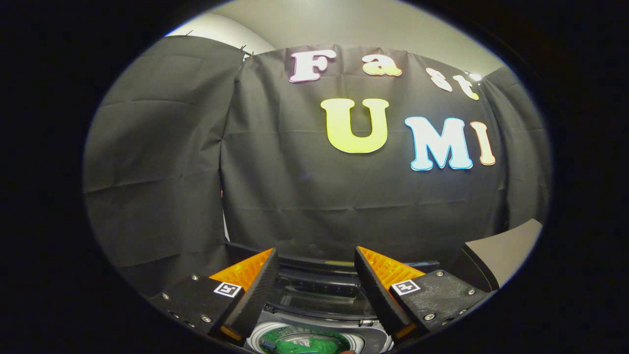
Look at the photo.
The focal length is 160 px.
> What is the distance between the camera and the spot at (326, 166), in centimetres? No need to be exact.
68
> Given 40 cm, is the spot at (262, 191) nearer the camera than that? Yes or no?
No
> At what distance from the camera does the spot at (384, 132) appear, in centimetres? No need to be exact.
66
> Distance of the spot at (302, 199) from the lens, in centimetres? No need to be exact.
67
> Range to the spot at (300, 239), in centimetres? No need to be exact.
67
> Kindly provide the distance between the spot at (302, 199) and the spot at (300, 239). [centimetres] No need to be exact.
21
